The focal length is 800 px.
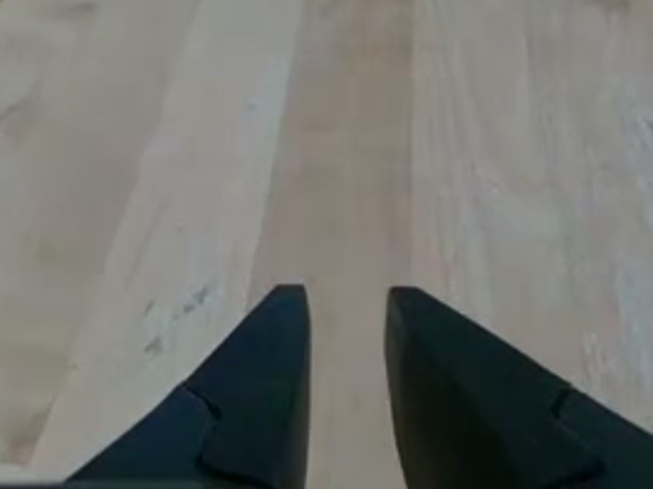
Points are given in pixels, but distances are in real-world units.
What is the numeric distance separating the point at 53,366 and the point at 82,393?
13 mm

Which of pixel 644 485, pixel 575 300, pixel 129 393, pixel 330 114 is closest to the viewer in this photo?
pixel 644 485

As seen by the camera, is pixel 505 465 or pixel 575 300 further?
pixel 575 300

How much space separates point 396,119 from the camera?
11.44 inches

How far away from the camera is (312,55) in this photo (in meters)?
0.32

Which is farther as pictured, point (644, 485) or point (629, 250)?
point (629, 250)

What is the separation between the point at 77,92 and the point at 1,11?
0.08 metres

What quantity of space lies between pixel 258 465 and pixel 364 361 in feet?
0.52

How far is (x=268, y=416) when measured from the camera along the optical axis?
2.78 inches

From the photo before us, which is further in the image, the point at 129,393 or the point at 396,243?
the point at 396,243

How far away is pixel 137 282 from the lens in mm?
239

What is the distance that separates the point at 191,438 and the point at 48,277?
0.19m

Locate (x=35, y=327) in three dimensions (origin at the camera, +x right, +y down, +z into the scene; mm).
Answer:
(-84, 24, 227)

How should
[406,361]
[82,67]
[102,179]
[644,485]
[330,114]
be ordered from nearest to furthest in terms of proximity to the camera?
[644,485] → [406,361] → [102,179] → [330,114] → [82,67]

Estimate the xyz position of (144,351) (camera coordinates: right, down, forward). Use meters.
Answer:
(-0.051, 0.030, 0.222)

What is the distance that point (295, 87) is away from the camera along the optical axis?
30.4 cm

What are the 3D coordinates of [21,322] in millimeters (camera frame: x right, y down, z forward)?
(-89, 23, 229)

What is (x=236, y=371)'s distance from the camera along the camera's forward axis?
8.0 centimetres

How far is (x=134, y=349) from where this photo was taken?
0.729 feet

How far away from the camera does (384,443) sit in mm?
205

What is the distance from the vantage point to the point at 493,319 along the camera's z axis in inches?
9.07

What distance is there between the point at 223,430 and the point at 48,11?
1.063 ft

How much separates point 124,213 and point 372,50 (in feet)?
0.41
